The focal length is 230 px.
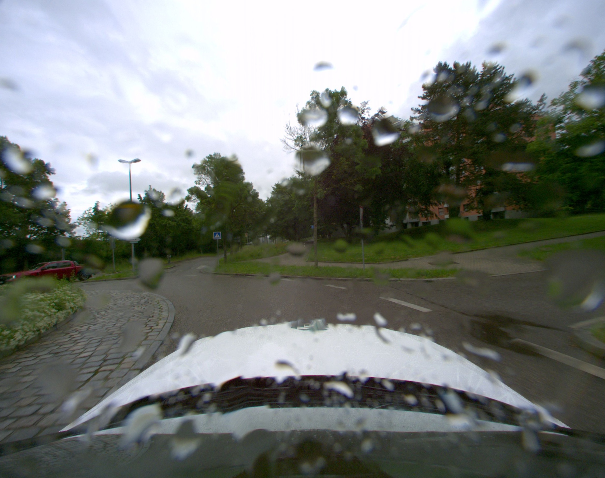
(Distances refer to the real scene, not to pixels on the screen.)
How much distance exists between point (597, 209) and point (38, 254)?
273 feet

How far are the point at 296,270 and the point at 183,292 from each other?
5393mm

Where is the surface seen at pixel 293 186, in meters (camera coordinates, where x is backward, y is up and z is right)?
(-12.43, 2.79, -0.71)

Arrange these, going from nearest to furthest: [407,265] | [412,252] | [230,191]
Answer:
1. [407,265]
2. [412,252]
3. [230,191]

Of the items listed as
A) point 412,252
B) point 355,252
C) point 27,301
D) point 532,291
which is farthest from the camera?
point 355,252

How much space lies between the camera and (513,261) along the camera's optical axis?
10.4 meters

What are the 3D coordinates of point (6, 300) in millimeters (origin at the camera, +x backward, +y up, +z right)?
(-4169, -1137, -5535)

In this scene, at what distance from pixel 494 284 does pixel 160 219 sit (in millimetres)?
43144

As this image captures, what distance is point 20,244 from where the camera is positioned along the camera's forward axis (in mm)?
22714

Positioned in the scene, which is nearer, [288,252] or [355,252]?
[355,252]

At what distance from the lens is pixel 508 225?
25518 millimetres

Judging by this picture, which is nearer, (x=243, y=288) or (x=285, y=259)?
(x=243, y=288)

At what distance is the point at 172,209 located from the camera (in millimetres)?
38951

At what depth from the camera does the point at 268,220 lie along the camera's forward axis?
4781 centimetres

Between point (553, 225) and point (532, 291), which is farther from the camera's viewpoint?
point (553, 225)

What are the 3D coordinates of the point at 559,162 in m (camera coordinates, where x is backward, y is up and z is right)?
(-12.64, 4.14, 14.09)

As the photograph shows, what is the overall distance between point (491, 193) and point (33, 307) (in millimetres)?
33332

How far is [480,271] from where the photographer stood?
29.7ft

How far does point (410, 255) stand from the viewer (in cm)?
1385

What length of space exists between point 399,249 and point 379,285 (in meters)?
8.82

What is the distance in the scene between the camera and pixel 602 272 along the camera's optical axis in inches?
288

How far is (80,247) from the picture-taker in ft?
99.1

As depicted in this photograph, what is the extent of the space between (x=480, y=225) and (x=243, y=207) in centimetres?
2717
